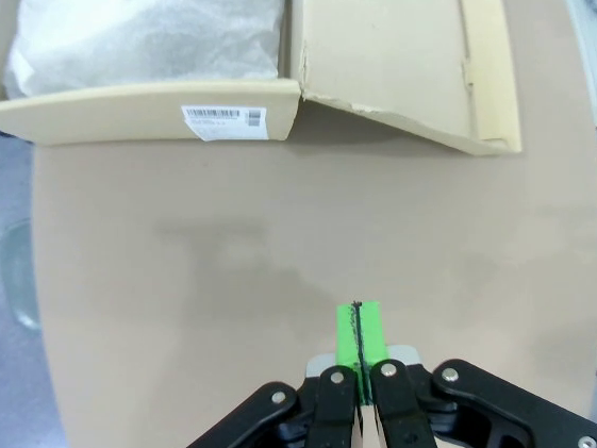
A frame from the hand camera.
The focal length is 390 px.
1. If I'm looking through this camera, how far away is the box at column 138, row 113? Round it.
Approx. 22cm
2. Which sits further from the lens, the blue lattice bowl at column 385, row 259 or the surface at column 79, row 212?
Not in frame
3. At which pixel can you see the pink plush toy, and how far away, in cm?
Can't see any pink plush toy
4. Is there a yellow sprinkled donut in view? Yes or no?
No
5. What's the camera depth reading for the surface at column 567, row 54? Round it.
Approx. 35cm
